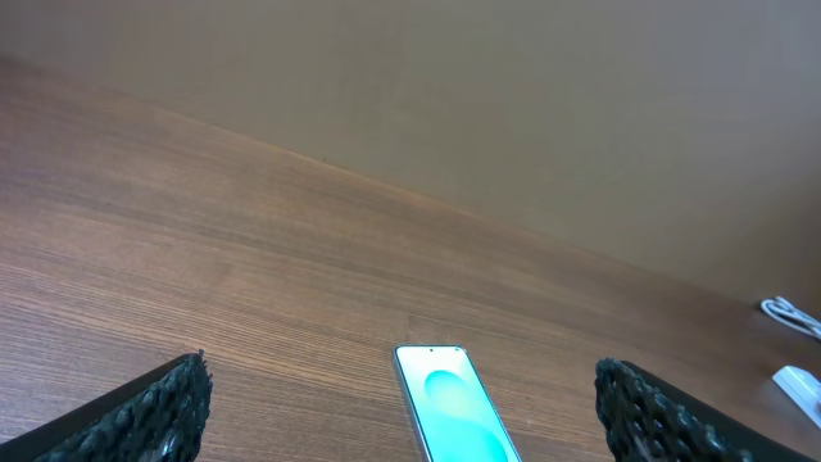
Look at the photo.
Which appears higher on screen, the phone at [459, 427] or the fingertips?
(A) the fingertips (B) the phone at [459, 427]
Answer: (A) the fingertips
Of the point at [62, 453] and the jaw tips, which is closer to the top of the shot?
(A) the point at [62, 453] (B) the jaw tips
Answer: (B) the jaw tips
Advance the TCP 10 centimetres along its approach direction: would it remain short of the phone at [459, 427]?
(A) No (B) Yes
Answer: (B) Yes
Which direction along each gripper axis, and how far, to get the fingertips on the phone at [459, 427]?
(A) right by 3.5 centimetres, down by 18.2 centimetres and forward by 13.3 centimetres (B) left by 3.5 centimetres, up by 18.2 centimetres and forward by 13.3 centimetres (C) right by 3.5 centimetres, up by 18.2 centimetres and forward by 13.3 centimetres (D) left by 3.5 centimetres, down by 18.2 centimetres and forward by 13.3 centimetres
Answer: (A) right by 3.5 centimetres, down by 18.2 centimetres and forward by 13.3 centimetres
